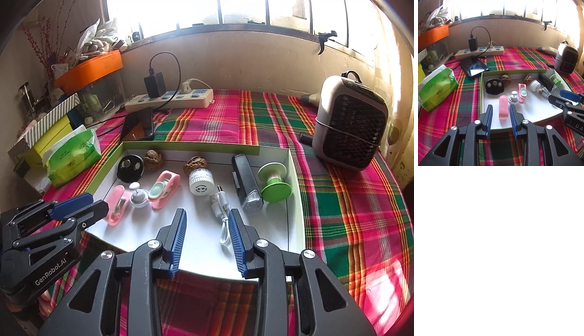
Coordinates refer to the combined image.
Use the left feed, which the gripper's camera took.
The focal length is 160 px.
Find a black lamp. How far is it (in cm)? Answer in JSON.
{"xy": [244, 175], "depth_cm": 16.3}
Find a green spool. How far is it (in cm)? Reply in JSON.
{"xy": [274, 181], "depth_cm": 15.4}
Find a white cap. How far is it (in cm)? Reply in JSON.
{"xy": [201, 181], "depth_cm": 16.6}
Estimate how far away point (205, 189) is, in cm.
17.6
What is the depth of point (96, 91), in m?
0.380
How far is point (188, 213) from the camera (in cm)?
17.0
